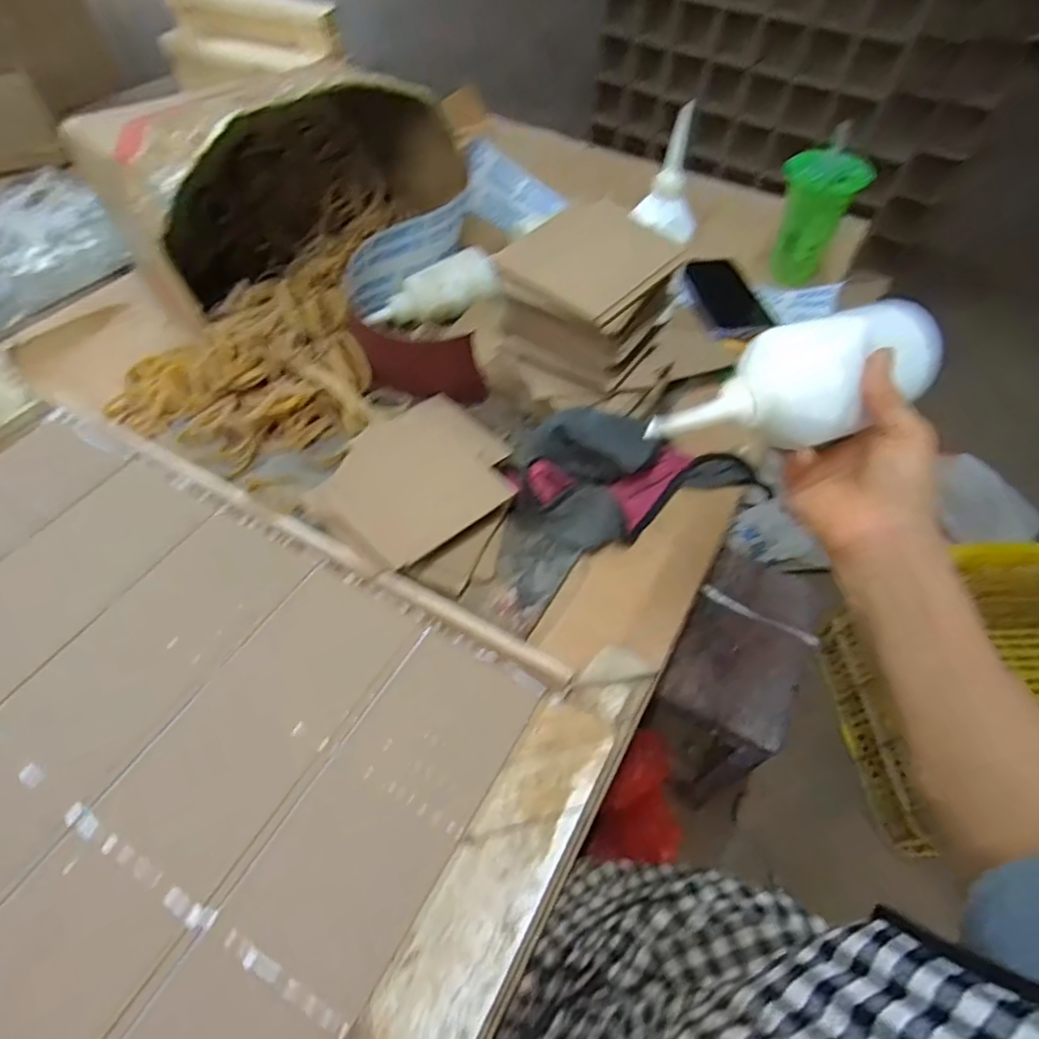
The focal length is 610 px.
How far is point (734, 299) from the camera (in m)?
0.710
